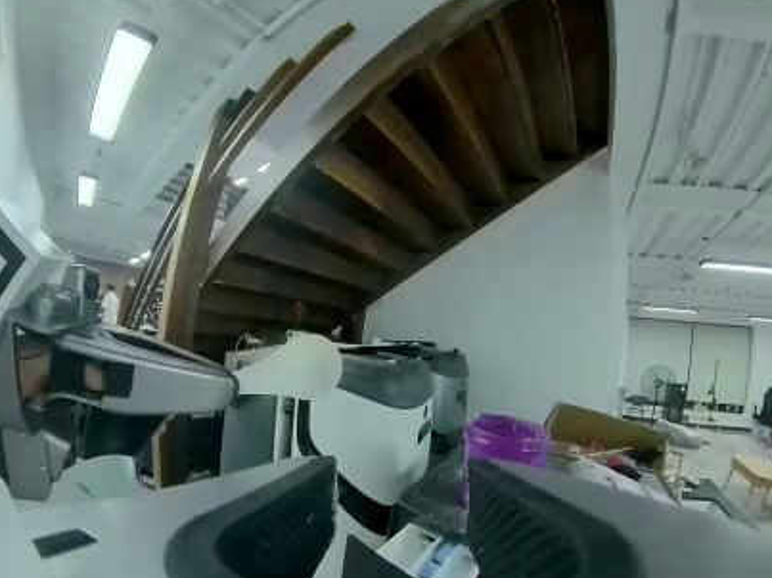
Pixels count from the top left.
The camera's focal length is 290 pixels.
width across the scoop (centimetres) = 4.2
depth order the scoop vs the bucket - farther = bucket
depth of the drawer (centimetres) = 39.3
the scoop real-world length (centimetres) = 6.5
